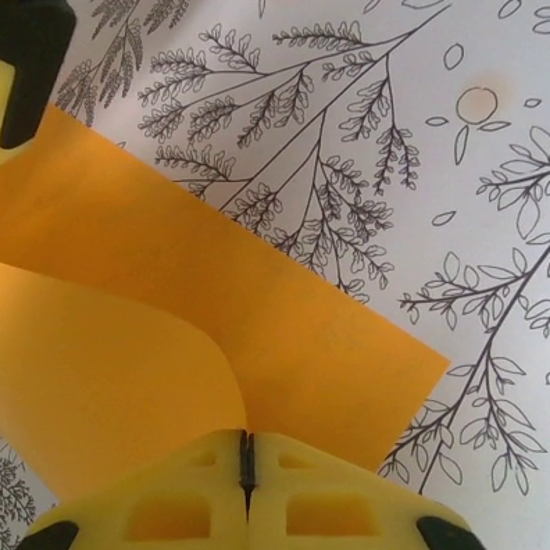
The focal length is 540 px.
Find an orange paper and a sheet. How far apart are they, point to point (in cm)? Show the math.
Orange paper: at (75, 213), depth ~ 17.4 cm
Sheet: at (428, 109), depth ~ 13.2 cm
Gap across the image ~ 10.1 cm
Depth gap = 17.4 - 13.2 = 4.2 cm
Distance = sqrt(gap across the image**2 + depth gap**2) = sqrt(10.1**2 + 4.2**2) = 10.9 cm
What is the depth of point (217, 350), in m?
0.149
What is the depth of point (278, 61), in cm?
15.0
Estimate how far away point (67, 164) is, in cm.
17.7
